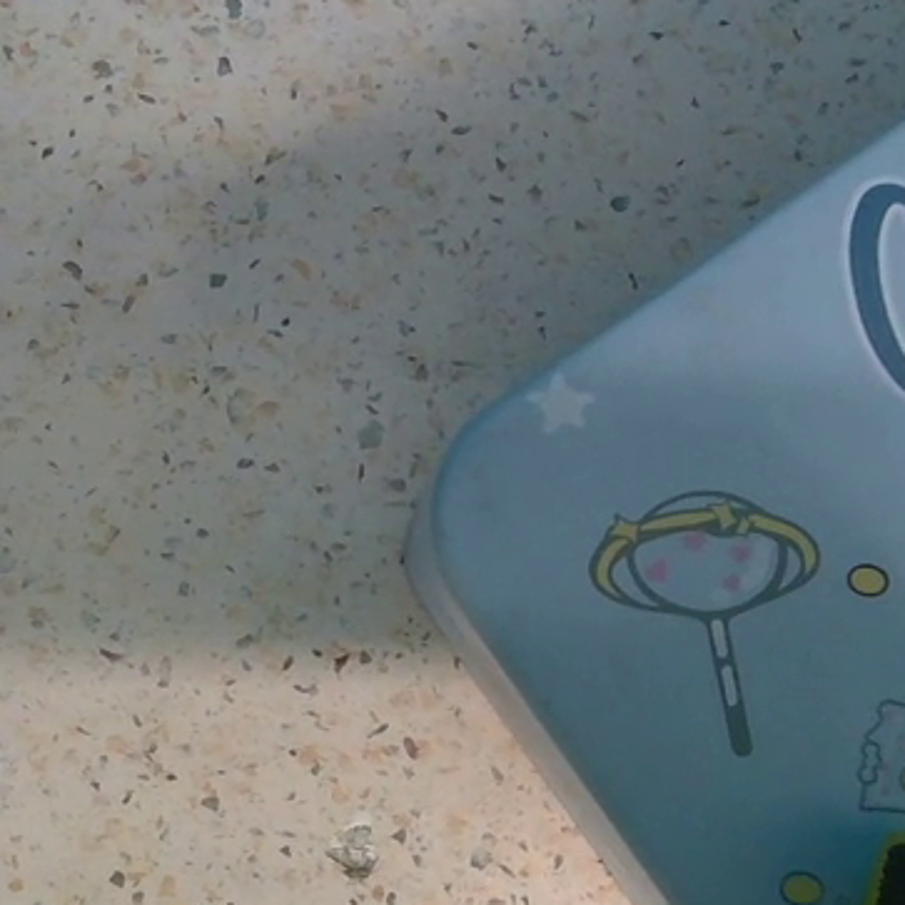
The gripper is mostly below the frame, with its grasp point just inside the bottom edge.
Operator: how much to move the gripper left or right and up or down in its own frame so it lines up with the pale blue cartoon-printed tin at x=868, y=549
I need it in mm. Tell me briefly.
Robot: You'd move 51 millimetres right and 24 millimetres up.
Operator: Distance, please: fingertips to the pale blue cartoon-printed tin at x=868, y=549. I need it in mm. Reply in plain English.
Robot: Straight-line range from the fingertips to the pale blue cartoon-printed tin at x=868, y=549: 61 millimetres.
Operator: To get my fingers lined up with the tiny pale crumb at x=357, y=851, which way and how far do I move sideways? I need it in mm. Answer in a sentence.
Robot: Measured sideways from the fingers, the position of the tiny pale crumb at x=357, y=851 is 4 millimetres left.
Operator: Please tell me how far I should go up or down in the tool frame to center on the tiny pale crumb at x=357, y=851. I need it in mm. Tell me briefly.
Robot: Move the gripper 52 millimetres down.
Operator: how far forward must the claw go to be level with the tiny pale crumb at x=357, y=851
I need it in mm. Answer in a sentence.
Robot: Along the gripper's pointing direction, the tiny pale crumb at x=357, y=851 lies ahead of the fingertips by 54 millimetres.
